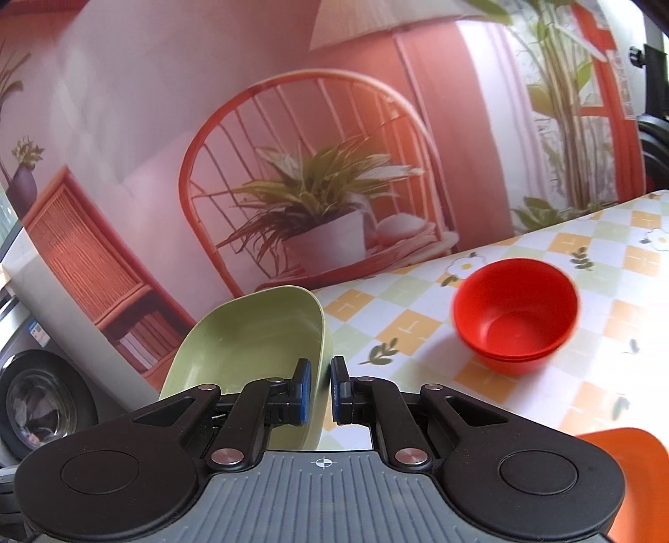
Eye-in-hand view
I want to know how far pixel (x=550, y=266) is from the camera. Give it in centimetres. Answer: 23.5 centimetres
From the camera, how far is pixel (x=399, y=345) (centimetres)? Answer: 33.4 centimetres
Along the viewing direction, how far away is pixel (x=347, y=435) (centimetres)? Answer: 27.3 centimetres
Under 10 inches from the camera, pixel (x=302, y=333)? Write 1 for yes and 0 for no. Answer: 1
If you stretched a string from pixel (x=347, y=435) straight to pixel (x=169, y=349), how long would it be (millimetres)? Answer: 533 millimetres
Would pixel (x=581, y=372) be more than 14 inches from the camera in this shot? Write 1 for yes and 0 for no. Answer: 0
